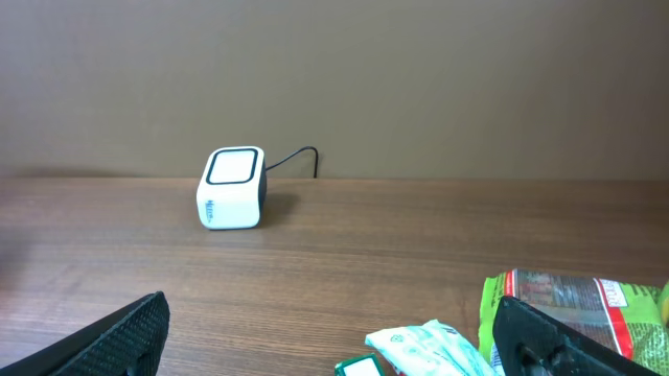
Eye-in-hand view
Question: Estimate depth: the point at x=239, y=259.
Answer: 43.0 cm

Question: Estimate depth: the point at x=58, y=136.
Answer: 69.5 cm

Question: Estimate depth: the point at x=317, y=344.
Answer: 30.7 cm

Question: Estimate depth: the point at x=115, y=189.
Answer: 65.1 cm

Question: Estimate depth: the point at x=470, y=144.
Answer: 58.5 cm

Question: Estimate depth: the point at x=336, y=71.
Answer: 56.0 cm

